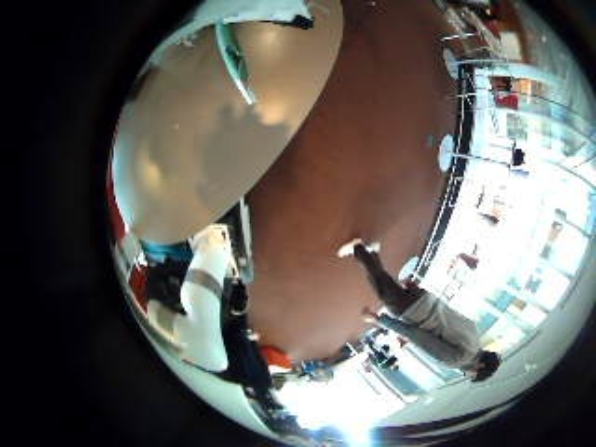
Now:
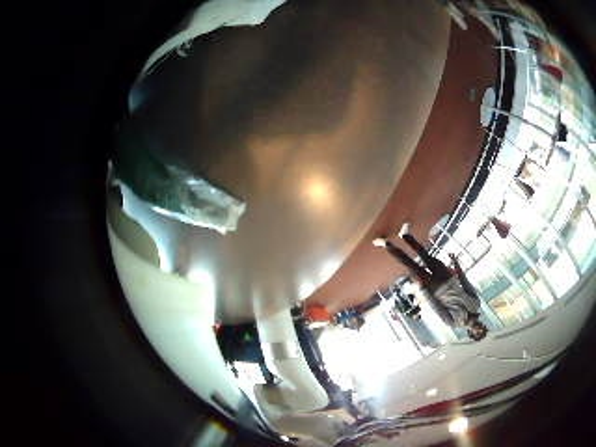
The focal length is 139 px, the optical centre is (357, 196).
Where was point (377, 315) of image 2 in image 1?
[348, 369]
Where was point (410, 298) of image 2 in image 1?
[385, 350]
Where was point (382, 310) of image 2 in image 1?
[354, 363]
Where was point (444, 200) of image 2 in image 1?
[411, 242]
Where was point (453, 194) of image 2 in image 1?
[421, 237]
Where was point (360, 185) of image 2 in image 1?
[289, 108]
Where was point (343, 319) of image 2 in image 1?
[309, 370]
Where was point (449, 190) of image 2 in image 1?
[416, 233]
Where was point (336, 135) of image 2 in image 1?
[286, 93]
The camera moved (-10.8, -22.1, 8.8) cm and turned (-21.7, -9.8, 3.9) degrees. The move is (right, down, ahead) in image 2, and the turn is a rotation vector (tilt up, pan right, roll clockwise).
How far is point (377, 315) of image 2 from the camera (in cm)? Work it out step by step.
Match in image 1: (348, 369)
Lens distortion: too large to triangulate
Estimated depth ≈ 409.0 cm
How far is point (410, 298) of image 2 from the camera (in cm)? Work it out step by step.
Match in image 1: (385, 350)
Lens distortion: too large to triangulate
Estimated depth ≈ 353.5 cm
